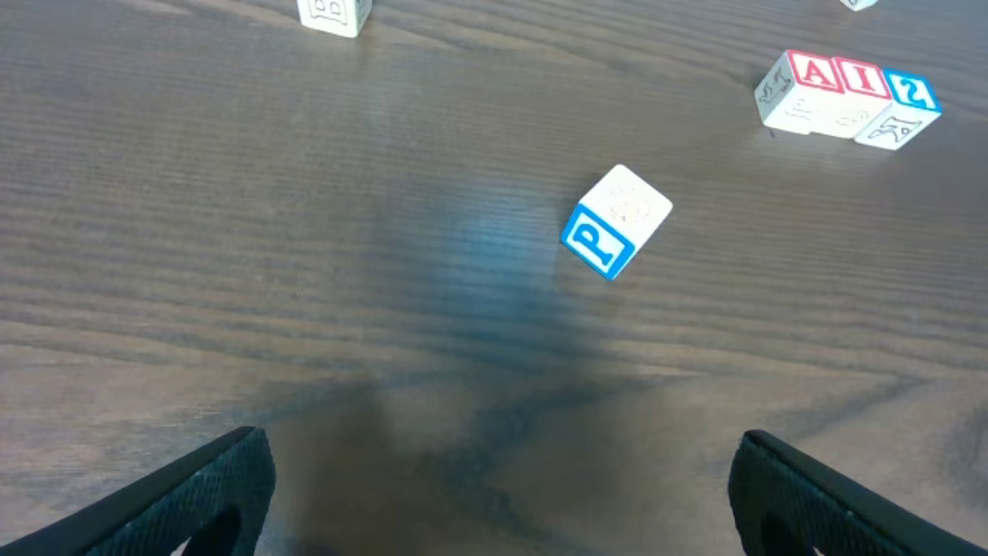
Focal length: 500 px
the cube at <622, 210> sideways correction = 5.1 cm right
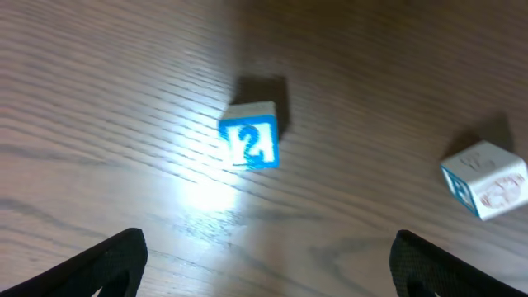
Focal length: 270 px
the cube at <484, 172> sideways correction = 12.5 cm right
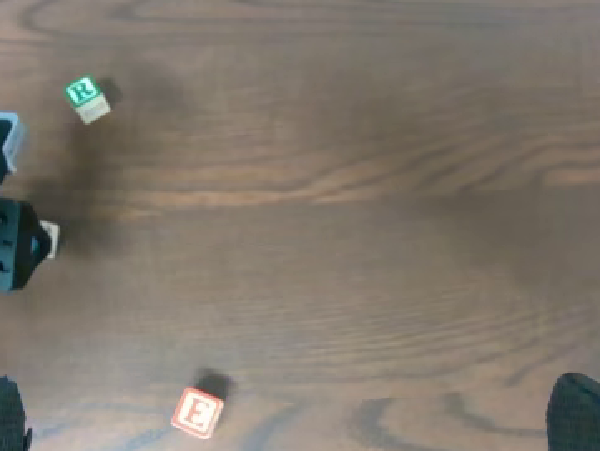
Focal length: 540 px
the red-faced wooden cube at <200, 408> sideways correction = 6.2 cm left
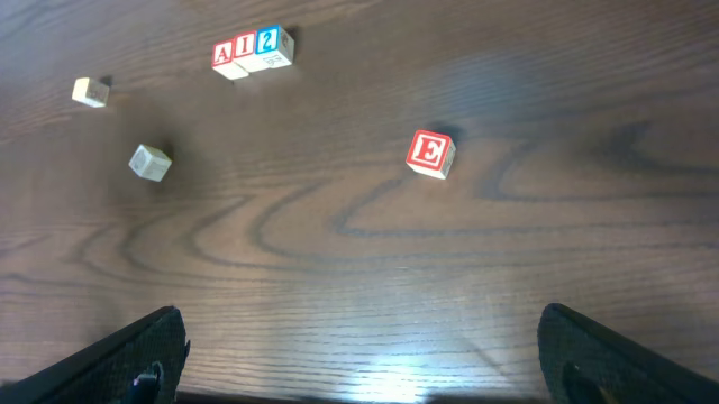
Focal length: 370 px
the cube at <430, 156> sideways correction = 5.9 cm right
